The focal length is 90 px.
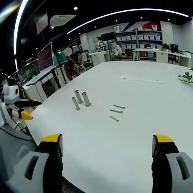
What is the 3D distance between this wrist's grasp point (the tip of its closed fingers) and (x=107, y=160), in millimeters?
107

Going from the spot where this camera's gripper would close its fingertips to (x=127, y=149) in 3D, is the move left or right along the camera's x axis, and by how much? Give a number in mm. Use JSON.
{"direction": "right", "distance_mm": 64}

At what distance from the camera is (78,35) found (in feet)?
16.303

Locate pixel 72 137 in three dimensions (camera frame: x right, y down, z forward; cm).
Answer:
(-8.2, 13.6, 25.3)

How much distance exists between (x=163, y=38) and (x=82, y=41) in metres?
5.339

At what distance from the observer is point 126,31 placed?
3757 millimetres

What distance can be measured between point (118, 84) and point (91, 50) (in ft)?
19.402

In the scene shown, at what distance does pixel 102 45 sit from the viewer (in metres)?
3.983

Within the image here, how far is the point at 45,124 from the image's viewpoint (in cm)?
33.8

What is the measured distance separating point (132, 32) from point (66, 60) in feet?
14.523

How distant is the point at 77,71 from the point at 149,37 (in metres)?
4.371

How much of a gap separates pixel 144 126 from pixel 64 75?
2322 mm

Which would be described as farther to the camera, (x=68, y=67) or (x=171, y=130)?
(x=68, y=67)

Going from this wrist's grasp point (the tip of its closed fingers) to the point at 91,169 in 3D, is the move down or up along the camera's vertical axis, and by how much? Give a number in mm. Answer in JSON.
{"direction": "down", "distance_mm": 117}

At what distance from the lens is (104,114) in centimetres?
31.4

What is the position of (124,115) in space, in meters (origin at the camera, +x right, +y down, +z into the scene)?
(0.099, 0.067, 0.281)

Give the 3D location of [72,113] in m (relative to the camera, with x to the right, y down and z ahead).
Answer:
(-0.107, 0.075, 0.361)

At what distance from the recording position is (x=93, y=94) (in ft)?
1.501

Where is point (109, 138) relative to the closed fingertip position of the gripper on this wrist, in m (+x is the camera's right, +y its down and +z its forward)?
(0.021, 0.057, 0.100)

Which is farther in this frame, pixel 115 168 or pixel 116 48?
pixel 116 48

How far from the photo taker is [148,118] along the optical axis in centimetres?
23.7

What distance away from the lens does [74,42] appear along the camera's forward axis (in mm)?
5276

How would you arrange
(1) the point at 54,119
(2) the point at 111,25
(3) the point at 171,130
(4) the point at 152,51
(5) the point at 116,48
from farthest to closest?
(2) the point at 111,25, (5) the point at 116,48, (4) the point at 152,51, (1) the point at 54,119, (3) the point at 171,130

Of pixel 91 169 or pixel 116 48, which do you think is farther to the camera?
pixel 116 48

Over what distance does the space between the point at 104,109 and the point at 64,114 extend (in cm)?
19.1

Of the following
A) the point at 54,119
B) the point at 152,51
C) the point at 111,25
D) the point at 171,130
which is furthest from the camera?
the point at 111,25

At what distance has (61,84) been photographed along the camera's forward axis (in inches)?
81.21
